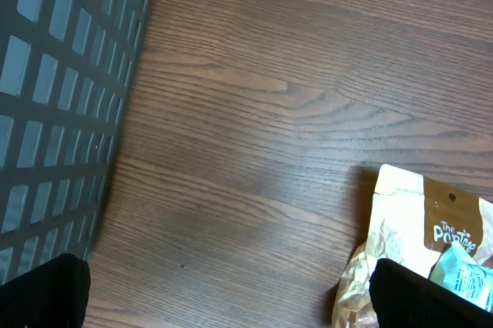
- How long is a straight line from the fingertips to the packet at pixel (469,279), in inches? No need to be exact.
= 10
